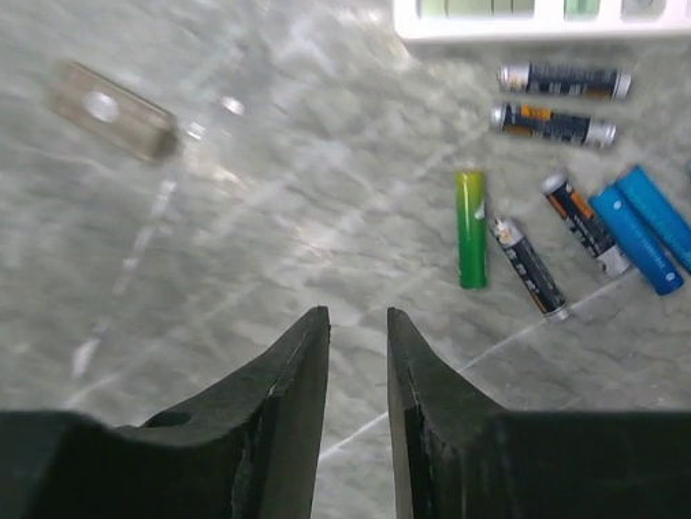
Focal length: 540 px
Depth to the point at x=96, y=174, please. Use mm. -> approximately 240 mm
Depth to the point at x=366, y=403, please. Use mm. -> approximately 227 mm
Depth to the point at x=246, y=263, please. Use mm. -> approximately 229 mm
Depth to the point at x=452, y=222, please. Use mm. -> approximately 204 mm
